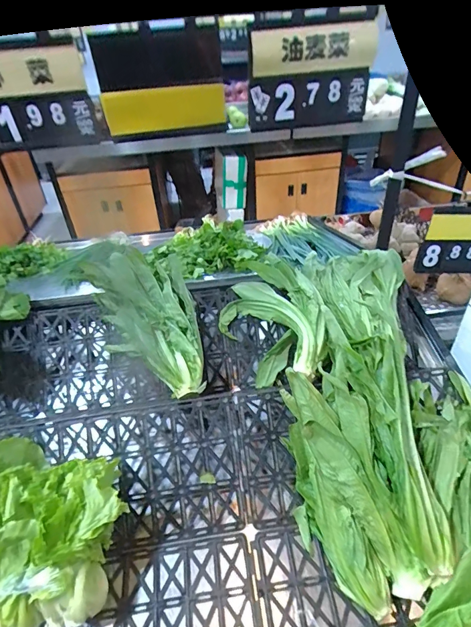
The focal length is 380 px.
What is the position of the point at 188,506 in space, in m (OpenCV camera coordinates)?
(-0.073, 0.299, 0.581)

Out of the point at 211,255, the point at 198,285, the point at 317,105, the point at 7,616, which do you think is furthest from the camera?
the point at 211,255

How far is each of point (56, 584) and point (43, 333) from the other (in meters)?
0.45

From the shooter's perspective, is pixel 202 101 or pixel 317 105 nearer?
pixel 317 105

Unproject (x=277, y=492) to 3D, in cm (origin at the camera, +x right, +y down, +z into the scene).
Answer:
(6.5, 28.0, 58.7)

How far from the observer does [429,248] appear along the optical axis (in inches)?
35.36

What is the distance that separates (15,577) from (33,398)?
32.8 cm

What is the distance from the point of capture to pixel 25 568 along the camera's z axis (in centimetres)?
45.2

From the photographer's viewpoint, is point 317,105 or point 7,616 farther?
point 317,105

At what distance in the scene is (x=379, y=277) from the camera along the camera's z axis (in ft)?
2.46

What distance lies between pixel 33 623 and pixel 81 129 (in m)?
0.77

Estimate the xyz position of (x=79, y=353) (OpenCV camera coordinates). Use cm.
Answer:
(-32.2, 8.2, 77.6)

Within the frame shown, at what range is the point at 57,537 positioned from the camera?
45.4 centimetres

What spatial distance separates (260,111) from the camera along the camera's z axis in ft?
2.27

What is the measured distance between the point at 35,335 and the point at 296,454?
541mm

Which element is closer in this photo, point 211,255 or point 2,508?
point 2,508

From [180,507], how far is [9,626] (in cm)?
23.9

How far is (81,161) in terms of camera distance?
8.365 ft

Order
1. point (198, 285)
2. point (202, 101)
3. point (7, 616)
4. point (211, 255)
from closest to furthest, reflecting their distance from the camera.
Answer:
1. point (7, 616)
2. point (202, 101)
3. point (198, 285)
4. point (211, 255)

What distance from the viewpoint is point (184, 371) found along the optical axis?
0.64 meters

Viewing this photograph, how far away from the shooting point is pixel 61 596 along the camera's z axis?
44.2 cm

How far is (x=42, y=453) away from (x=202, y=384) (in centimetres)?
26.3

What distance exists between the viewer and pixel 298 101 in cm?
68.1
